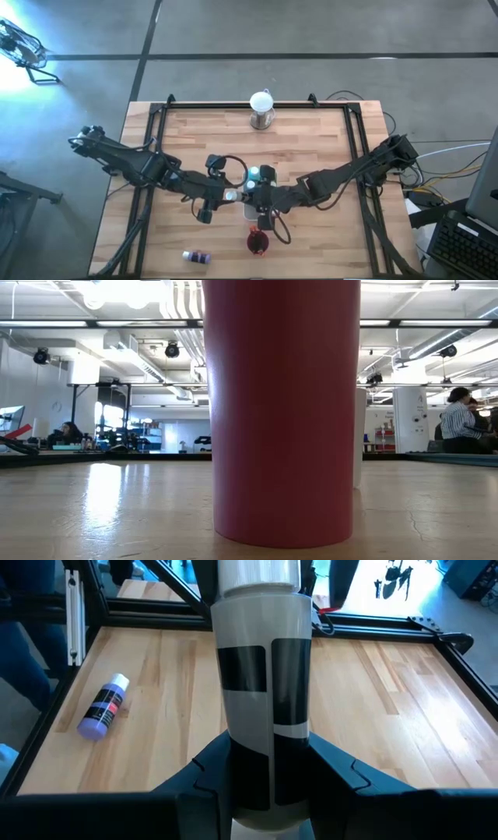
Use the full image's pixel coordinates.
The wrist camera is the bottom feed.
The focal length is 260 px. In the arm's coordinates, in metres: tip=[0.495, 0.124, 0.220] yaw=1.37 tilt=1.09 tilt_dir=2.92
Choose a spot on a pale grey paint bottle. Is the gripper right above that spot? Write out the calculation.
Pale grey paint bottle: pixel (263, 677)
Spot straight below the gripper: (273, 741)
Gap right in the picture ≈ -0.008 m
Gap up in the picture ≈ -0.004 m
Picture right, in the arm's axes = (cos(yaw), sin(yaw)) = (cos(1.37), sin(1.37)) = (0.199, 0.980)
Picture up, in the arm's axes = (-sin(yaw), cos(yaw)) = (-0.980, 0.199)
Move = gap right × picture right + gap up × picture up = -0.008 × (0.199, 0.980) + (-0.004) × (-0.980, 0.199) = (0.002, -0.009) m
New position = tip + move = (0.495, 0.124) + (0.002, -0.009) = (0.497, 0.115) m
Length of the move = √(0.002² + (-0.009)²) = 0.009 m
Lined up (within 0.02 m)? 0.009 < 0.02, so yes
